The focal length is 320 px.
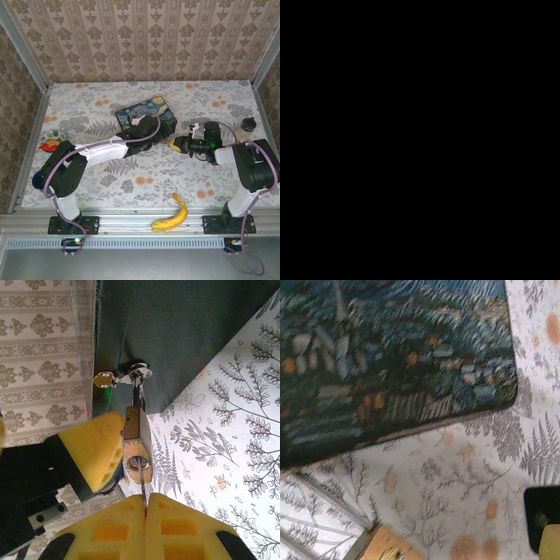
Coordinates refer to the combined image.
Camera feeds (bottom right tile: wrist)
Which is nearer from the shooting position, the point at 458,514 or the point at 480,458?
the point at 458,514

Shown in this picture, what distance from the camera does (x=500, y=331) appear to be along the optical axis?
15.8 cm

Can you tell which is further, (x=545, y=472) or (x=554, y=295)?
(x=554, y=295)

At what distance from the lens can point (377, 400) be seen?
4.13 inches

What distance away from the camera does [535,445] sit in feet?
1.211

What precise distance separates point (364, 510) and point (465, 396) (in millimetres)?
108

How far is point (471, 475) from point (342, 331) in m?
0.212

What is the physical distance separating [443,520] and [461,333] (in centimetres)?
16.5

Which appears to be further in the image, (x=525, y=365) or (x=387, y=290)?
(x=525, y=365)

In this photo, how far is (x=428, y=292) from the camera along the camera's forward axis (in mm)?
125

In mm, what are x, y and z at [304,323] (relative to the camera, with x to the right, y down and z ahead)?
(-34, -28, 90)

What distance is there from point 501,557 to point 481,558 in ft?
0.110

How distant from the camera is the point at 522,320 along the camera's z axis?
0.363 meters

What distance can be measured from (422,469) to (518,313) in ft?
0.723

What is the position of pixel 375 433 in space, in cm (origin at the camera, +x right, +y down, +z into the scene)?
(-1.5, 0.5, 10.4)

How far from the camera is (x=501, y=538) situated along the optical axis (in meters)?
0.311

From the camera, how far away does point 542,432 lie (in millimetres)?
382

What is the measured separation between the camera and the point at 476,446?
0.950 ft

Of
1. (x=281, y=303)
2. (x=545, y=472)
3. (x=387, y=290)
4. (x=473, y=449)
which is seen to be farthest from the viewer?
(x=545, y=472)

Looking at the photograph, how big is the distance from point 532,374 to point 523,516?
0.158 metres

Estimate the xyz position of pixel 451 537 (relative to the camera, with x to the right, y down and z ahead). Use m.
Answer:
(0.026, 0.097, 0.259)

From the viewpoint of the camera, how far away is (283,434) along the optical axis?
0.083 meters

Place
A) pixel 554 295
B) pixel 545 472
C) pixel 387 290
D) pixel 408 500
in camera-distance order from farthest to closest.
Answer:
pixel 554 295 → pixel 545 472 → pixel 408 500 → pixel 387 290
